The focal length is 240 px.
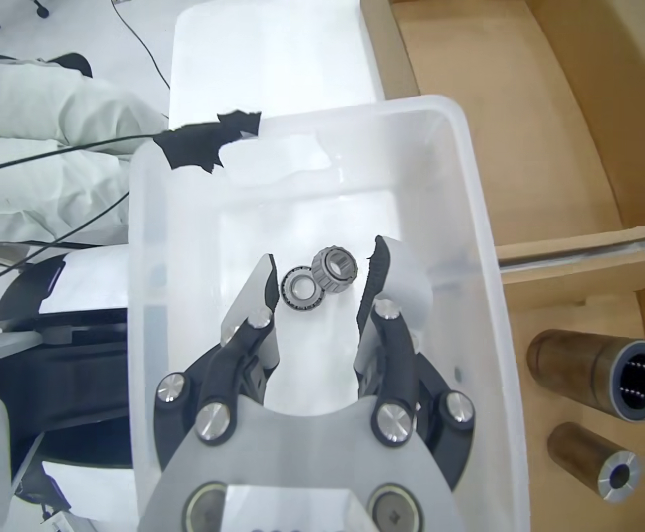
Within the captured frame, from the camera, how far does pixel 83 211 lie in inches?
16.55

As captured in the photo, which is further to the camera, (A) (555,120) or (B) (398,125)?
(A) (555,120)

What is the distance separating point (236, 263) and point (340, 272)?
0.325 ft

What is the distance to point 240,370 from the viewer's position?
0.07m

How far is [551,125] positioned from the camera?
0.21 m

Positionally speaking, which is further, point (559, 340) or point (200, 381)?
point (559, 340)

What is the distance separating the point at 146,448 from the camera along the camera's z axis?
11.1 cm

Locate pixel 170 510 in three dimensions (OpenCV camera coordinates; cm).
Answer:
(-2.9, 5.1, 4.3)

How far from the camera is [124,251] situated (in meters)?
0.49

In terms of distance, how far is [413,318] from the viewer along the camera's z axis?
0.296ft

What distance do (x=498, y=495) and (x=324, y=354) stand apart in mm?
135

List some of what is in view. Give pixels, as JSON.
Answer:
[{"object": "clear bin", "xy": [474, 202]}]

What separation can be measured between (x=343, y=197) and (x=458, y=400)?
185mm

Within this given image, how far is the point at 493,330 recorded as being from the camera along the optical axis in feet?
0.36

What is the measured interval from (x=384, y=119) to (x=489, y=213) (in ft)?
0.46

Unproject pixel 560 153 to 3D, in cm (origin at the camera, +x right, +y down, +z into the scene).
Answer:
(23.2, -9.6, 20.6)

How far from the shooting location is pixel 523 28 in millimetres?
230
